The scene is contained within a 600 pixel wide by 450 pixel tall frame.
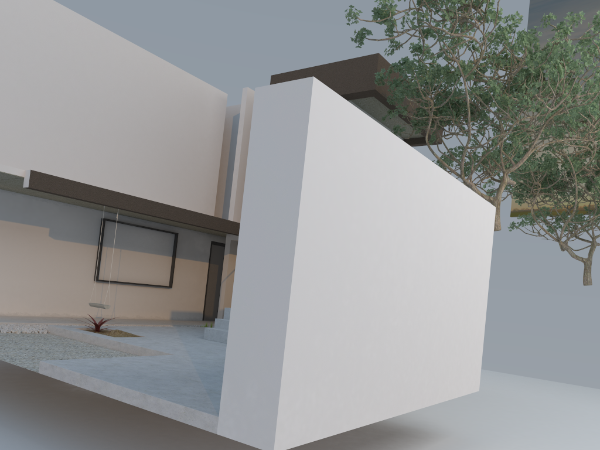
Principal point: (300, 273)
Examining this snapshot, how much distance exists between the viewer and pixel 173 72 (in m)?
11.8

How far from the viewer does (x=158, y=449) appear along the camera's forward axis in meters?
4.96

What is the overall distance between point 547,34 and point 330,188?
20970mm

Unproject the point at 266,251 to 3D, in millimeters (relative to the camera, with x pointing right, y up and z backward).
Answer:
(-214, 144, -3347)

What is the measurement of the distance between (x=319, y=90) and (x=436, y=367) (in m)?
3.19

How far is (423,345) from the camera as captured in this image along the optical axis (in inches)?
196

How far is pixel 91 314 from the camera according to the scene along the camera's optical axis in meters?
10.5

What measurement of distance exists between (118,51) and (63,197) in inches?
140

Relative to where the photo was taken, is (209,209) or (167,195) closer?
(167,195)

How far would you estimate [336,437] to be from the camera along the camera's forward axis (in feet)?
19.9

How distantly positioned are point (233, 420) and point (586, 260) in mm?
12960

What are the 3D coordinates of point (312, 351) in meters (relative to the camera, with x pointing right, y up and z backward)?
(0.08, -0.52, -3.44)

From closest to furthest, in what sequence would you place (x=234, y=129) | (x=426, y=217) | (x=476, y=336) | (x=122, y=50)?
(x=426, y=217)
(x=476, y=336)
(x=122, y=50)
(x=234, y=129)

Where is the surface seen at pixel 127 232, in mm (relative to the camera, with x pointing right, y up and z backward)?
(-3683, 875, -11041)

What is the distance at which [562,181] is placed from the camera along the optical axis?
13.9 metres

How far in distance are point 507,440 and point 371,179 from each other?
4.63 m

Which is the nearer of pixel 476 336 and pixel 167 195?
pixel 476 336

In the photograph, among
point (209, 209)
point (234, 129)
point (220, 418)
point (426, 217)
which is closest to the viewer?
point (220, 418)

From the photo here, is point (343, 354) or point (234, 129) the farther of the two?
point (234, 129)

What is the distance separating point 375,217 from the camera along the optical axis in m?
4.04

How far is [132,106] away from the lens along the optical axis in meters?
11.0

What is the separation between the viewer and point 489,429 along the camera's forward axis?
7.35 metres

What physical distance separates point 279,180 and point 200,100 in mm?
10087
